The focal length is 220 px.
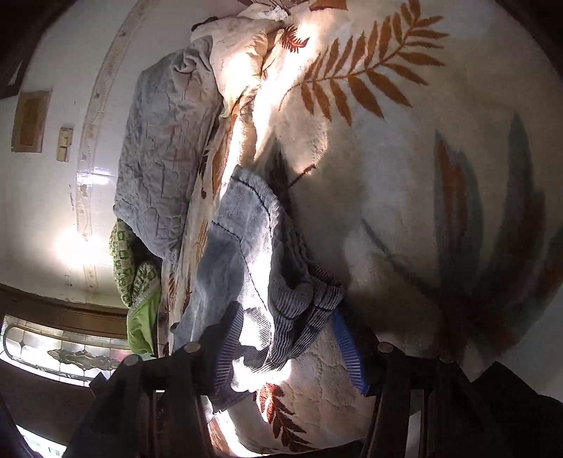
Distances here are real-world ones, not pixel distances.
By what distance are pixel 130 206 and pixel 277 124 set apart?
25.35 inches

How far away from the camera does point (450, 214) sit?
0.249 feet

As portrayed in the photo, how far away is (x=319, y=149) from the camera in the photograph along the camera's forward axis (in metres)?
0.147

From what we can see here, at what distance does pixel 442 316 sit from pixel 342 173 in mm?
100

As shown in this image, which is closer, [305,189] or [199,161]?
[305,189]

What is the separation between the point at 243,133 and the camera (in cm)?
25.9

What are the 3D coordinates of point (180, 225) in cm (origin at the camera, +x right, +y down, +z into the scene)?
(-30.4, -6.7, 57.7)

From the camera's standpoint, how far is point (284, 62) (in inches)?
8.89

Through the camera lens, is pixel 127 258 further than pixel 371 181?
Yes

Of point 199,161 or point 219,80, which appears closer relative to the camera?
point 219,80

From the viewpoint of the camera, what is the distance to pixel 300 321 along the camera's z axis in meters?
0.119

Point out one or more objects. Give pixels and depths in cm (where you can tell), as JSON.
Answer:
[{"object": "stained-glass window", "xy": [63, 349]}, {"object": "jeans", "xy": [282, 299], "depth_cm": 11.5}]

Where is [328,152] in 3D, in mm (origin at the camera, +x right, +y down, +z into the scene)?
(30, -67, 139)

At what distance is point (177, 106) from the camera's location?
1.172ft

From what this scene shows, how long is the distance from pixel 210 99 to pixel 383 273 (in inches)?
19.03

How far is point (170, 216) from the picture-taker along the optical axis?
536mm

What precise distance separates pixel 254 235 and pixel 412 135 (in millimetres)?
143

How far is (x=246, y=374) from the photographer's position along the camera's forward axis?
0.153m
